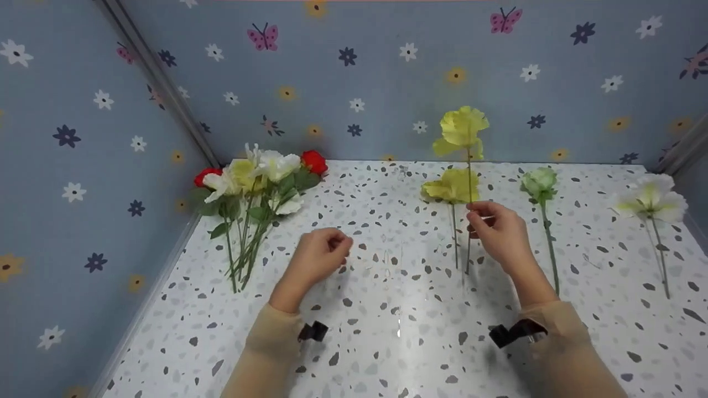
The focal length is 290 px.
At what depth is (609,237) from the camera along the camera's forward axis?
2.014ft

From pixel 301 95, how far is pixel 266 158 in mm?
170

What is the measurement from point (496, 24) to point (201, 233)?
0.772 meters

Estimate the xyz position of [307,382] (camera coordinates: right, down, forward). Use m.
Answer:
(-0.091, 0.302, 0.489)

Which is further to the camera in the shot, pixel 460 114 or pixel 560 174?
pixel 560 174

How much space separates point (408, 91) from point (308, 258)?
0.428 m

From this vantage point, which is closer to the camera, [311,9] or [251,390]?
[251,390]

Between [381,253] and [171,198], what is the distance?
554 millimetres

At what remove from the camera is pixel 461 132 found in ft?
1.839

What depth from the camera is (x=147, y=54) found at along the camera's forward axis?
24.65 inches

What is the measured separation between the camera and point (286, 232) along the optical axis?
0.689m

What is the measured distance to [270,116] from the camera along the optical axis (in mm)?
743

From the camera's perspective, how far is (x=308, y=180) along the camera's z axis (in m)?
0.744

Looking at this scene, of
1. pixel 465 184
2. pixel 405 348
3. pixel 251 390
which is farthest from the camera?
pixel 465 184

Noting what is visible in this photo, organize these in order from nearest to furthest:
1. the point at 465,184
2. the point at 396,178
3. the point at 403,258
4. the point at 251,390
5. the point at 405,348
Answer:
the point at 251,390 → the point at 405,348 → the point at 403,258 → the point at 465,184 → the point at 396,178

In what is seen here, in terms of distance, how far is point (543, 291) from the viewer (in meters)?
0.414

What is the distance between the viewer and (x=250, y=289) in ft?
1.987

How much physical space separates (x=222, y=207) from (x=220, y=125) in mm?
230

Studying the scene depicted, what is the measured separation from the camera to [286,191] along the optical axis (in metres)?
0.702

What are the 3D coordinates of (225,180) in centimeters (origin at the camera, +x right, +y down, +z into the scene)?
(-34.0, -5.5, 72.7)

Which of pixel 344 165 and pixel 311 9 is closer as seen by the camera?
pixel 311 9

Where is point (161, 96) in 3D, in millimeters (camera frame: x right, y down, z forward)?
(-473, -250, 686)

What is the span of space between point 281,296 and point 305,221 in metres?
0.285
